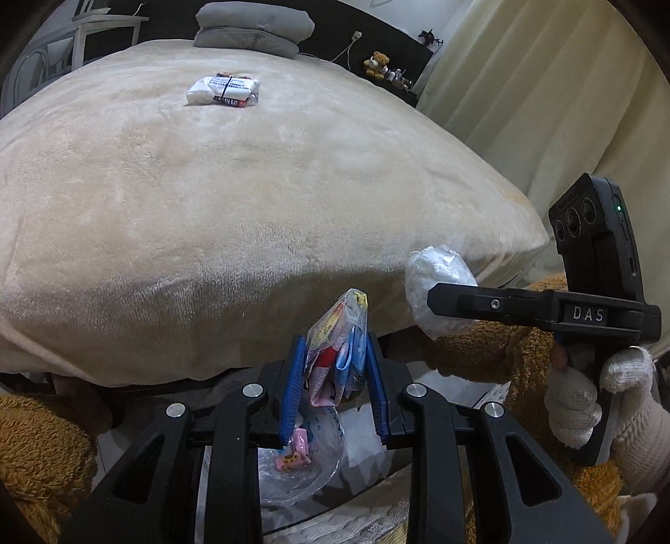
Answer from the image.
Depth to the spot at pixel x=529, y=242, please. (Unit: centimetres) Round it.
Maybe 47cm.

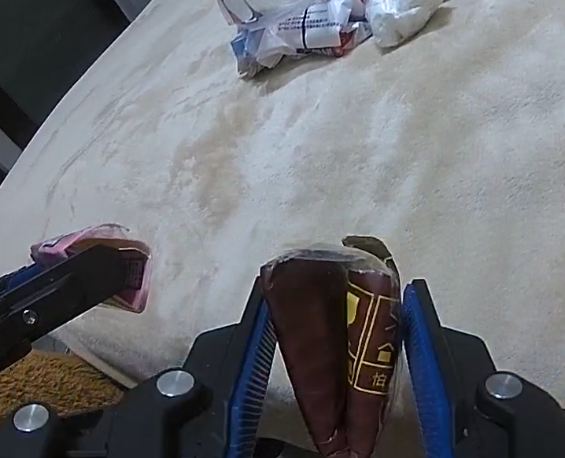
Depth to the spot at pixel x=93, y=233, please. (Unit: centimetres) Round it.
Maybe 17cm.

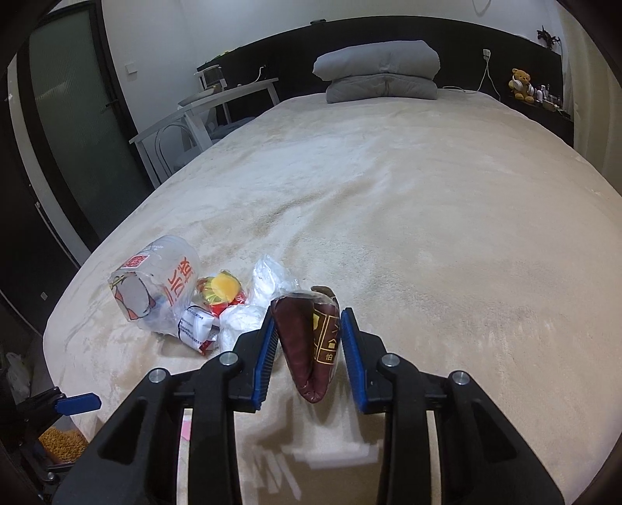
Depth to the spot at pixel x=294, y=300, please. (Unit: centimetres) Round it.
Maybe 11cm.

